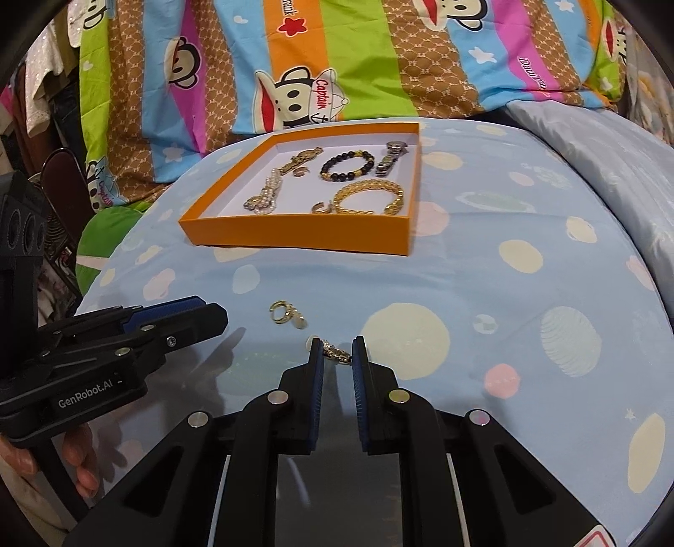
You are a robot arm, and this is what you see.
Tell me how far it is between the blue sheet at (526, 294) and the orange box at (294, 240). The distance is about 0.162 meters.
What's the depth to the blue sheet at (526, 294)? It's roughly 0.130 meters from the lens.
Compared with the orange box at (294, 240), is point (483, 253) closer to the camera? yes
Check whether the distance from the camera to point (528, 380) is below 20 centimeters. yes
